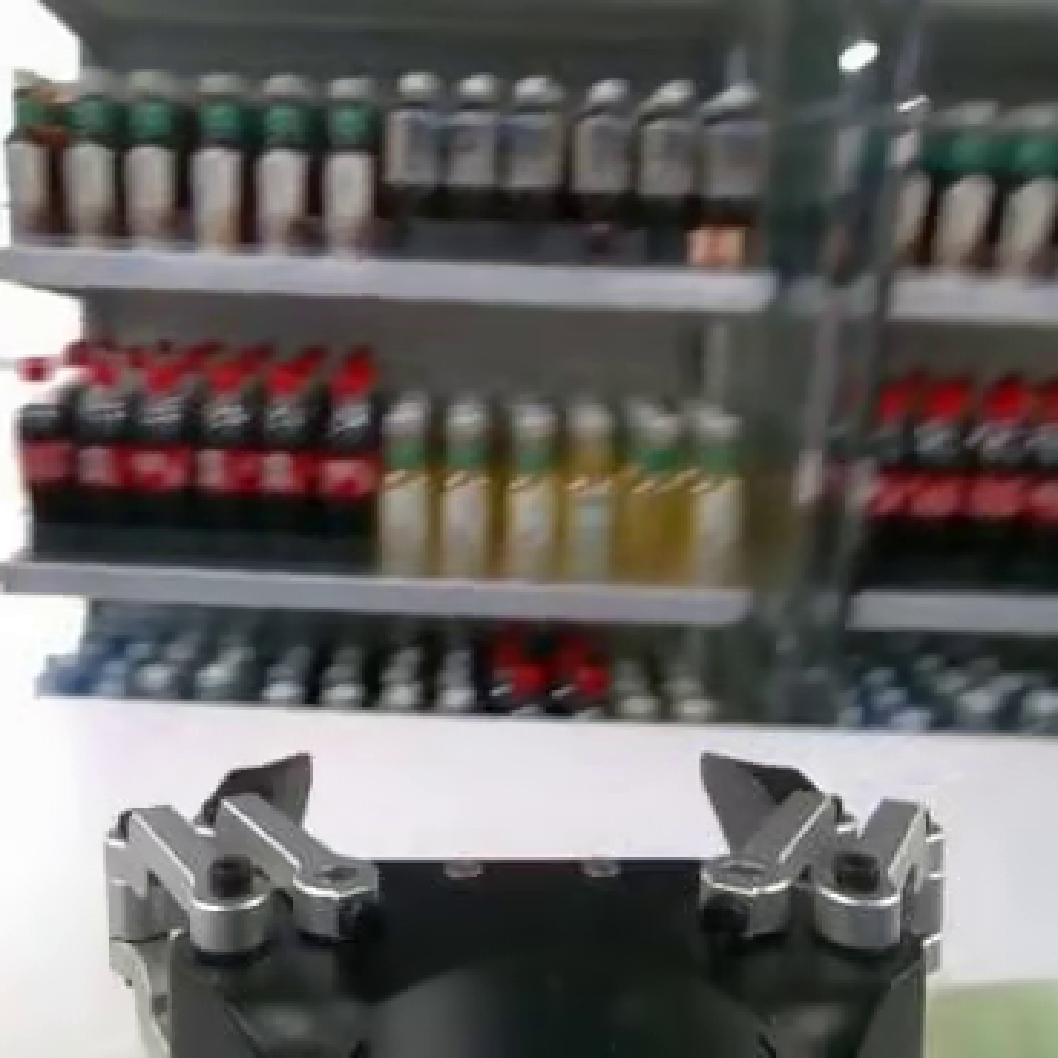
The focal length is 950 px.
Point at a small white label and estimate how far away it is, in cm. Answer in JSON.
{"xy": [150, 176], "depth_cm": 105.2}
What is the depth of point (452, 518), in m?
1.116
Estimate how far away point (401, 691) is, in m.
1.170
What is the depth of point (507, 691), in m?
1.172
